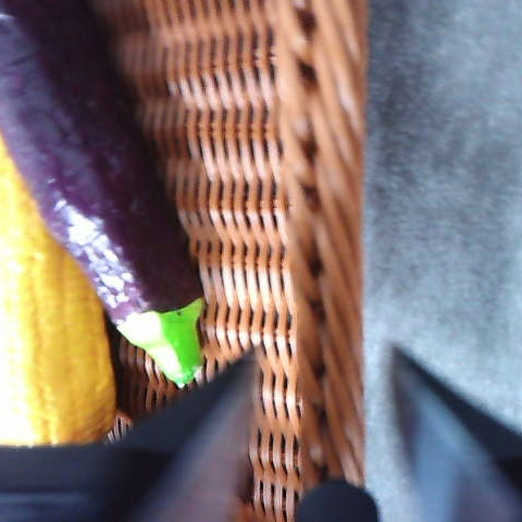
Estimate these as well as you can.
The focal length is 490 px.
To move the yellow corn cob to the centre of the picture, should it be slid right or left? right
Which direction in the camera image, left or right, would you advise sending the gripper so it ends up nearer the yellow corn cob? left
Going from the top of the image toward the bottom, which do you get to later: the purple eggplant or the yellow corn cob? the yellow corn cob
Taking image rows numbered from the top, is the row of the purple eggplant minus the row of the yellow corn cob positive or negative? negative
